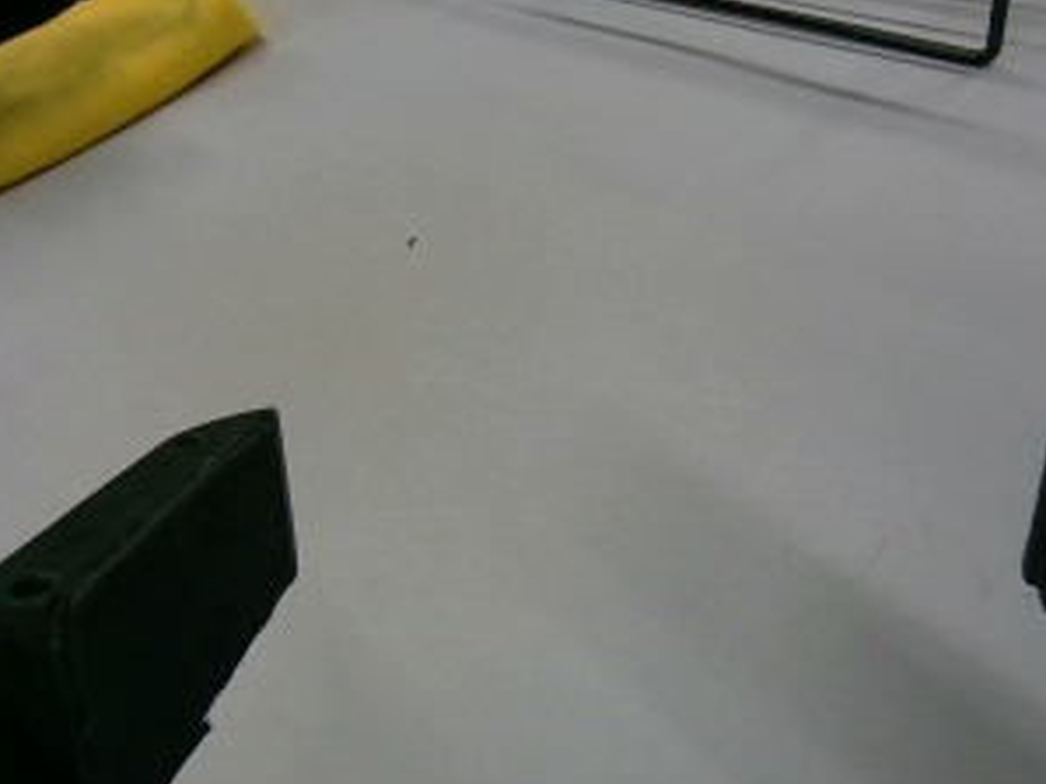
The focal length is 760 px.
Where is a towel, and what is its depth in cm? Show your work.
Location: (22, 103)
Edge pixels: (21, 37), (81, 148)
Span in pixels = sqrt((81 - 21)**2 + (148 - 37)**2) = 126 px
Real span ~ 5.6 cm
Depth = focal length * real span / span in pixels = 760 * 5.6 / 126 = 33.8 cm
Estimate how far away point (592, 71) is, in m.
0.279
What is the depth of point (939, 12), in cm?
24.3
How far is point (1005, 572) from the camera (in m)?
0.136
